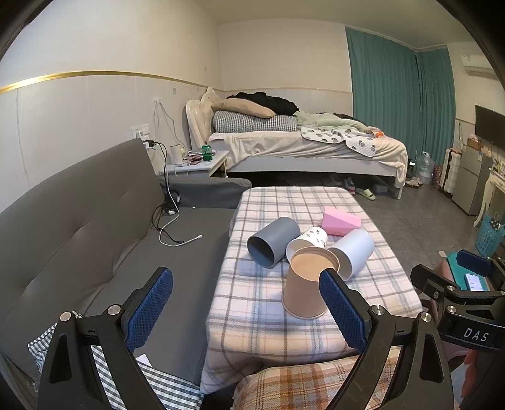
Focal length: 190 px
Query: After the grey cup at (273, 241) and the pale blue cup at (352, 252) trade places, the grey cup at (273, 241) ends up on which side of where it started in the image, left or right?
Result: right
Query: If the arm must approach the pale blue cup at (352, 252) from the side without crossing over the grey cup at (273, 241) in the image, should it come from the left or right?
Result: right
Query: After mirroring the image left-to-right, which would appear higher, the pink cup at (341, 220) or the tan paper cup at (304, 285)?
Result: the pink cup
